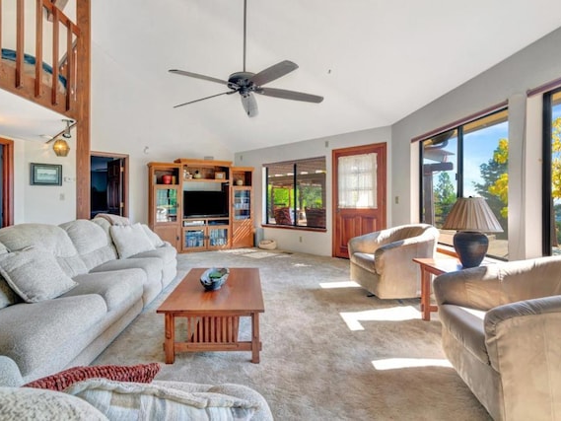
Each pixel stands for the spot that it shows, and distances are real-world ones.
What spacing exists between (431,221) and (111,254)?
4211 mm

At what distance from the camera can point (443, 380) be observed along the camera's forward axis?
182 centimetres

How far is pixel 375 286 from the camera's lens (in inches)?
124

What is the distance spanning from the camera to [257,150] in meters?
6.79

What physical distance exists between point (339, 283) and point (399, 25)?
3.00 meters

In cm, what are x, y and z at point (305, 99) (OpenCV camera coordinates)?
(26, -121, 309)

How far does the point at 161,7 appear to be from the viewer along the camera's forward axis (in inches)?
155

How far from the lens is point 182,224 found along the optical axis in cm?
606

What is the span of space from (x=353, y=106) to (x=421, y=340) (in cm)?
358

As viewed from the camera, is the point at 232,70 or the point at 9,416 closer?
the point at 9,416

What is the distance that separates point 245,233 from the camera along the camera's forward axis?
22.1ft

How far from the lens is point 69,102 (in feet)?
10.4

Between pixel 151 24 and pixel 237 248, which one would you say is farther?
pixel 237 248

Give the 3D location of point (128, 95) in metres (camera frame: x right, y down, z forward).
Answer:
(-3.15, -2.39, 5.70)

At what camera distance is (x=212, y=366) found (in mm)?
1918

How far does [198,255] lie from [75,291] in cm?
366

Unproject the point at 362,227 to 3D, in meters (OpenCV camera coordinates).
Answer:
(1.50, 0.31, 5.30)

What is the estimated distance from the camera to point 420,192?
4.34m

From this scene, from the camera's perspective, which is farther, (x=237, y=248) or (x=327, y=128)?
(x=237, y=248)

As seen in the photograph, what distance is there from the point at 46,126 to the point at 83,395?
4.25 m

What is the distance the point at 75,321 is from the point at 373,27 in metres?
3.60

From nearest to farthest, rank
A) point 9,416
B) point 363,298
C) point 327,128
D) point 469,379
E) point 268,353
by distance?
point 9,416 → point 469,379 → point 268,353 → point 363,298 → point 327,128

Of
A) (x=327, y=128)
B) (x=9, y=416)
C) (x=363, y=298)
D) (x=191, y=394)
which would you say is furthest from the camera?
(x=327, y=128)
